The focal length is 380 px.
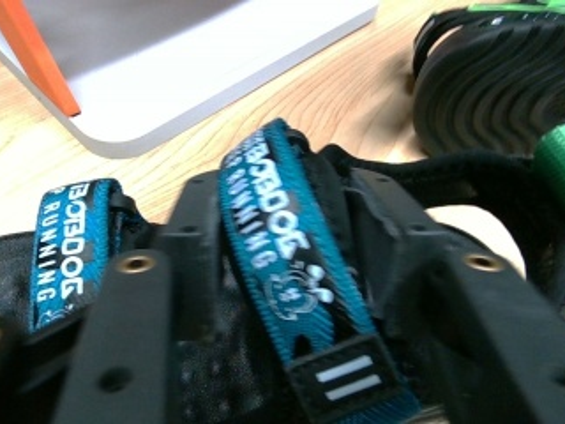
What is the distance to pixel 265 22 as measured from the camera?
0.255 metres

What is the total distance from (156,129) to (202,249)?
0.128 meters

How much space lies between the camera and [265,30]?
0.815 feet

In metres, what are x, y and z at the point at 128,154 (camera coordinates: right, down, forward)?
(-0.075, -0.028, 0.182)

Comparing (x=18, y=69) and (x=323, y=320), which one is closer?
(x=323, y=320)

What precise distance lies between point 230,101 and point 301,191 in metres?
0.144

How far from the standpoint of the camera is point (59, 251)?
0.093m

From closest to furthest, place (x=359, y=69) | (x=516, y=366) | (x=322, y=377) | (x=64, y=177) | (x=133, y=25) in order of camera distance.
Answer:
(x=516, y=366) → (x=322, y=377) → (x=64, y=177) → (x=133, y=25) → (x=359, y=69)

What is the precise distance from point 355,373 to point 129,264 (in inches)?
1.93

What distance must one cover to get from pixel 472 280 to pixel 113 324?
0.059 meters

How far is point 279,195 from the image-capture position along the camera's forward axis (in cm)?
9.0

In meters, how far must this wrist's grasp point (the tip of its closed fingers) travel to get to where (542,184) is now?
0.073

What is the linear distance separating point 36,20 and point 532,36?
0.855 ft

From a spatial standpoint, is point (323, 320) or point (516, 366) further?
point (323, 320)

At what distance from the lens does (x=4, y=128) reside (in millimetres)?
183

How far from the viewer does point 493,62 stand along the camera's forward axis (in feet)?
0.561

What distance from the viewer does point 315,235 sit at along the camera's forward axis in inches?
3.35

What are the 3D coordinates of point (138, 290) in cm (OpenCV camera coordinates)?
(-2.4, 1.3, 6.3)

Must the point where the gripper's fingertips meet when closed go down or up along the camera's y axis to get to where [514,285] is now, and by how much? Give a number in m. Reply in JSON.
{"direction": "down", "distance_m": 0.017}

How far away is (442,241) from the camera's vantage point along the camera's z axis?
7.7cm

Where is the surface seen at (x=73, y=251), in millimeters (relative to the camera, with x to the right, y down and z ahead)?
(-53, 10, 93)

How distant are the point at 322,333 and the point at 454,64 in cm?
14.7

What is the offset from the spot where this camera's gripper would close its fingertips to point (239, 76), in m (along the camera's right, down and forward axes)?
(-0.023, -0.073, 0.110)

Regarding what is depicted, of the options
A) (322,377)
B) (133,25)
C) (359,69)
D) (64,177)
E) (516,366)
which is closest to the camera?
(516,366)

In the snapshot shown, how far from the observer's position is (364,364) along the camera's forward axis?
7.7 centimetres

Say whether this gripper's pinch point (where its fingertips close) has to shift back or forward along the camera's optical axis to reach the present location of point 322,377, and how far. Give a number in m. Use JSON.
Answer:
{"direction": "back", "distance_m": 0.032}

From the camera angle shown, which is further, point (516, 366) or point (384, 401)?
point (384, 401)
